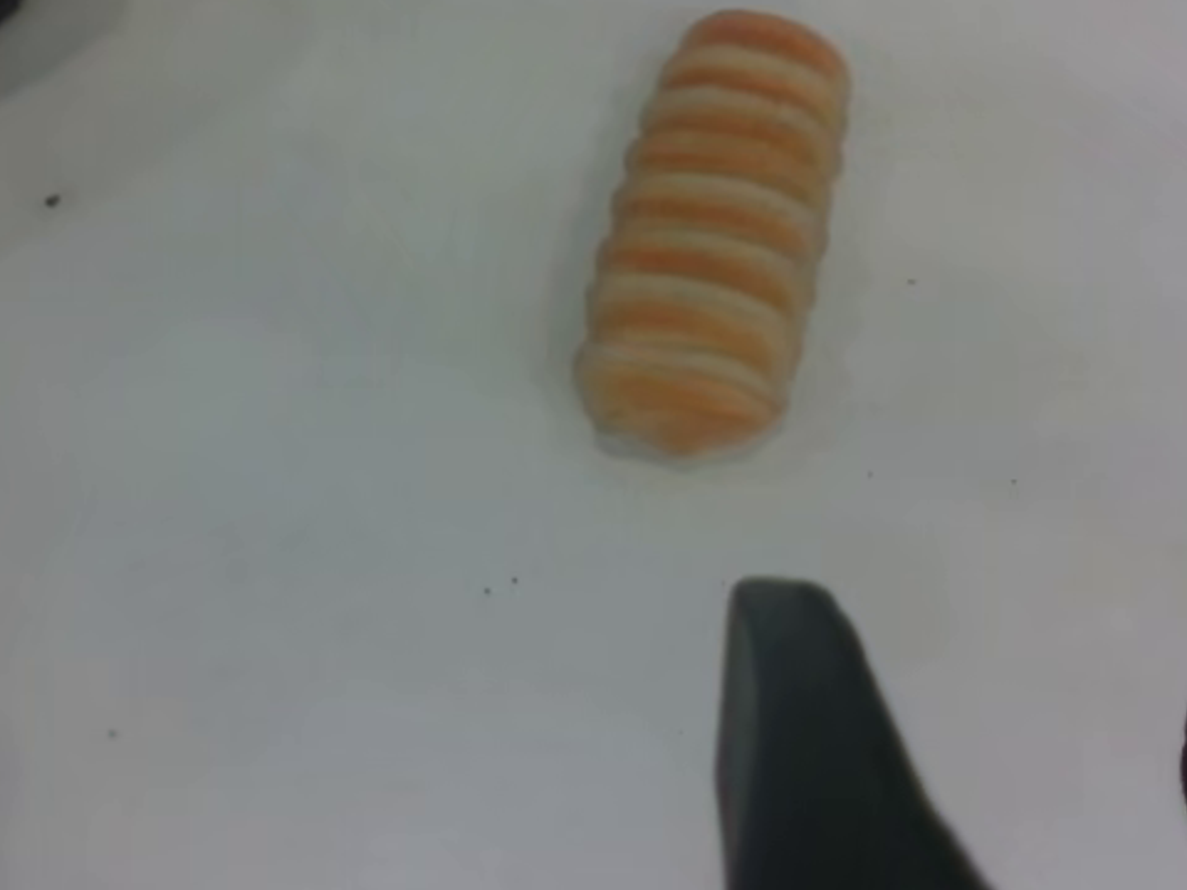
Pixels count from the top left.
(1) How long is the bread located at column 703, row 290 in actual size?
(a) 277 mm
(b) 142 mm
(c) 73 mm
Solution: (b)
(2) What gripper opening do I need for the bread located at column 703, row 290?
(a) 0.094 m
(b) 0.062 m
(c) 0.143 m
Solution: (b)
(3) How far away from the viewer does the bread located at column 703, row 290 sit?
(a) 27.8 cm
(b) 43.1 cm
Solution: (b)
